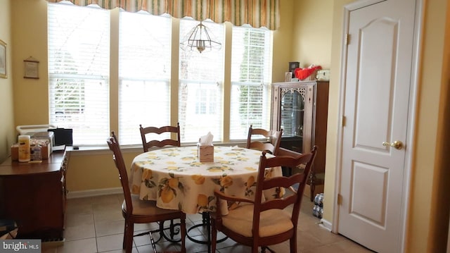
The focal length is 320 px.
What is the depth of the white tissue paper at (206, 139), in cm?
261.7
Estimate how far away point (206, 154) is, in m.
2.57
